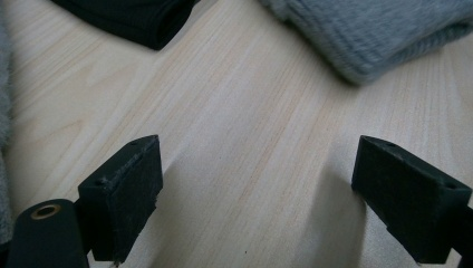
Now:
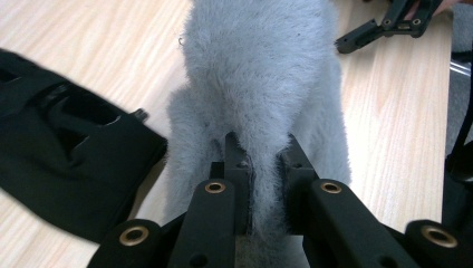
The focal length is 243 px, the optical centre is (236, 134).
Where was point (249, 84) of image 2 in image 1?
out of view
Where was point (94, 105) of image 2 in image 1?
out of view
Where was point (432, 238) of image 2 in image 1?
on the gripper
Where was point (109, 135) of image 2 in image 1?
out of view
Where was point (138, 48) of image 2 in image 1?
out of view
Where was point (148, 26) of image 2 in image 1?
out of view
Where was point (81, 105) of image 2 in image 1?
out of view
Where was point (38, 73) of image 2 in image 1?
out of view
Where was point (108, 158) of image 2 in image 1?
out of view
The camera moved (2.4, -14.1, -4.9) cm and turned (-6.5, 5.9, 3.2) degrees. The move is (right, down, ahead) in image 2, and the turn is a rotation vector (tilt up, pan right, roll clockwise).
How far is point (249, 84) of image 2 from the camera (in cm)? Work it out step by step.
In image 1: out of view, so can't triangulate
Estimated depth ≈ 9.4 cm
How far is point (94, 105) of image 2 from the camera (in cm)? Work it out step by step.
In image 1: out of view, so can't triangulate
Estimated depth ≈ 20.3 cm
